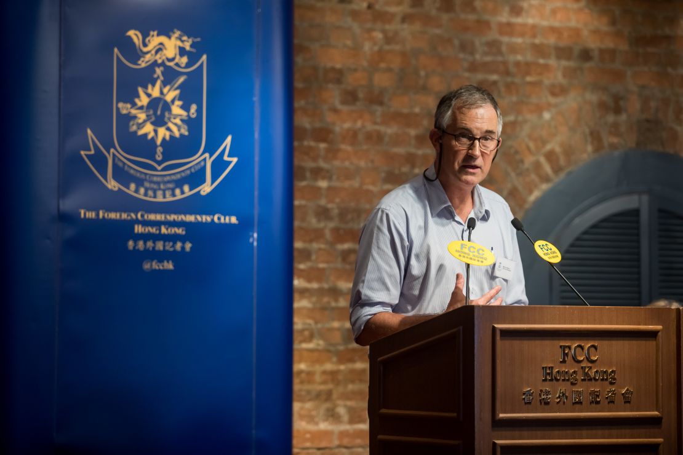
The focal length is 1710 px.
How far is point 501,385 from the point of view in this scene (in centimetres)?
354

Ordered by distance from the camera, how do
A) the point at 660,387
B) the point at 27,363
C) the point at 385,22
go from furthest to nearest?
the point at 385,22 → the point at 27,363 → the point at 660,387

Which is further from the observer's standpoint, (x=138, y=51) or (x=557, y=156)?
(x=557, y=156)

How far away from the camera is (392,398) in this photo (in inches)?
169

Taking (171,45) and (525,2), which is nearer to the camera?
(171,45)

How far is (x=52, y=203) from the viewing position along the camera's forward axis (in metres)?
4.95

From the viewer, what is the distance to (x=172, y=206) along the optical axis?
16.8 ft

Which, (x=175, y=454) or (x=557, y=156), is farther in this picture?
(x=557, y=156)

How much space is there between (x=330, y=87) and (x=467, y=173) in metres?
2.92

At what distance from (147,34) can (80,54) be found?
0.24 meters

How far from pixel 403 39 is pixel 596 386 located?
4920 millimetres

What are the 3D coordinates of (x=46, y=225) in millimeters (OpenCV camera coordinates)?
(-851, -6, 4926)

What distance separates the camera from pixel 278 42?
5.44 m

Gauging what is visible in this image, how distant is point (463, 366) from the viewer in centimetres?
358

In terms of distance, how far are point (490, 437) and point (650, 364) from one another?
486 millimetres

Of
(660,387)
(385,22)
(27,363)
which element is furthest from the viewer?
(385,22)

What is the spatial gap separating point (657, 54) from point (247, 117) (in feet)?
14.4

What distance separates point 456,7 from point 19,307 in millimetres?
4287

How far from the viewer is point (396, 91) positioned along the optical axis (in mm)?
8367

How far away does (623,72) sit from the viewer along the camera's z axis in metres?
9.06

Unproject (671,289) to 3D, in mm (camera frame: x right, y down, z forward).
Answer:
(1730, 328, 8961)

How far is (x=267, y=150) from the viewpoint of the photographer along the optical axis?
5371 millimetres

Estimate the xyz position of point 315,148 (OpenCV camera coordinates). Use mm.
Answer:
(-124, -375, 8102)
